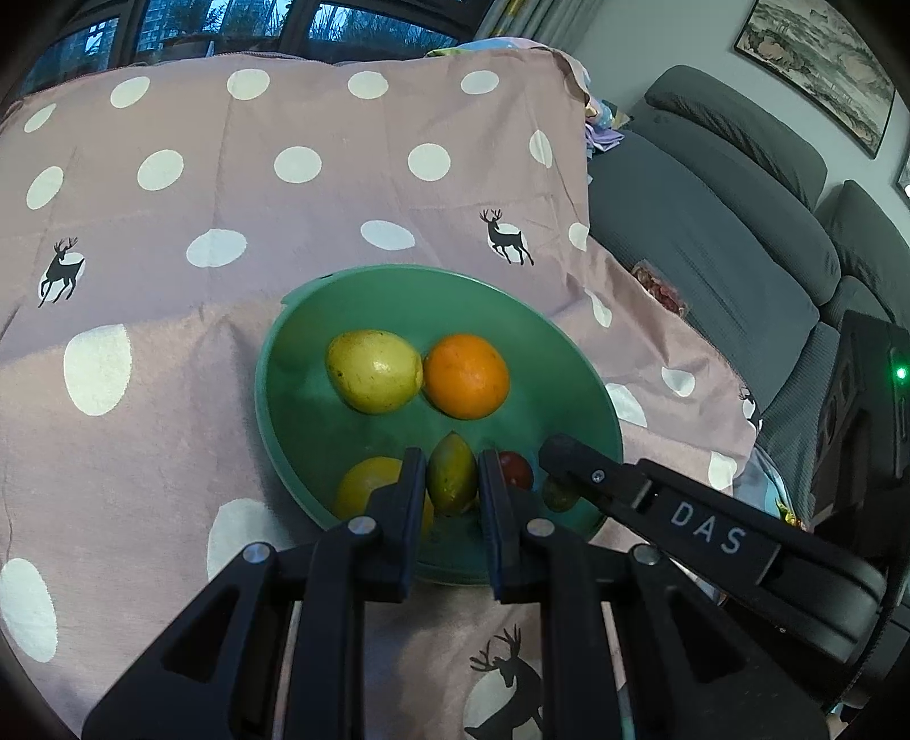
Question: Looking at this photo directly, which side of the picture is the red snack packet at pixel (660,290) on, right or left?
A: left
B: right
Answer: B

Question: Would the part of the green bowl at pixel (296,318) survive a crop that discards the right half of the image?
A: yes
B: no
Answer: A

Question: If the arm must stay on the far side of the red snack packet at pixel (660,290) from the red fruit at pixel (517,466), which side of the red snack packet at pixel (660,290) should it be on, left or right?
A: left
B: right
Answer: B

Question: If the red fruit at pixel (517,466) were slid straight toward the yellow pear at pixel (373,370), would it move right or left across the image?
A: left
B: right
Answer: A

